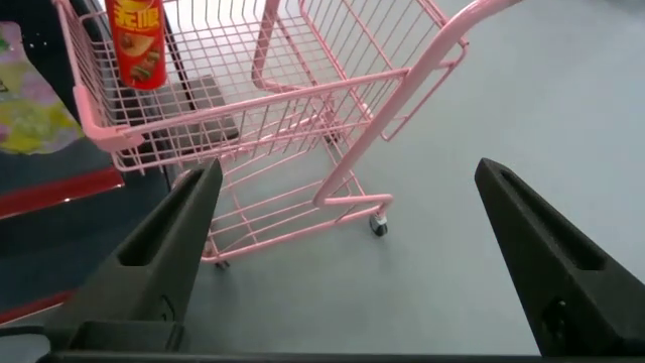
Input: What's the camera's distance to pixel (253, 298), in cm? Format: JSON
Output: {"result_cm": 97.0}
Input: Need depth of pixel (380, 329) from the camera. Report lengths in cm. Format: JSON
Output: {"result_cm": 97.5}
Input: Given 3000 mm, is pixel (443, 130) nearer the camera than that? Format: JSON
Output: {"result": true}
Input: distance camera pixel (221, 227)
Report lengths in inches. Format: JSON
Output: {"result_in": 39.9}
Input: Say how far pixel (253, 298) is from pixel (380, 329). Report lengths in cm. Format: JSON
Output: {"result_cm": 38.3}
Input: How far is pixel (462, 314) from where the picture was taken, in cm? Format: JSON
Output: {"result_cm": 101.9}
